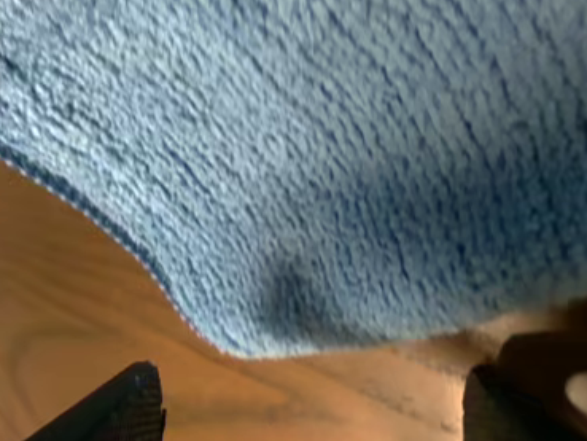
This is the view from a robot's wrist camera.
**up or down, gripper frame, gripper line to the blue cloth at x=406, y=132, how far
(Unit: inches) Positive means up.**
1.8

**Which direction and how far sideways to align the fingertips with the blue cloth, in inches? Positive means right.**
0.7

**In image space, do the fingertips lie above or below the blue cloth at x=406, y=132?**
below

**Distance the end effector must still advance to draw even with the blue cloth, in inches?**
0.7

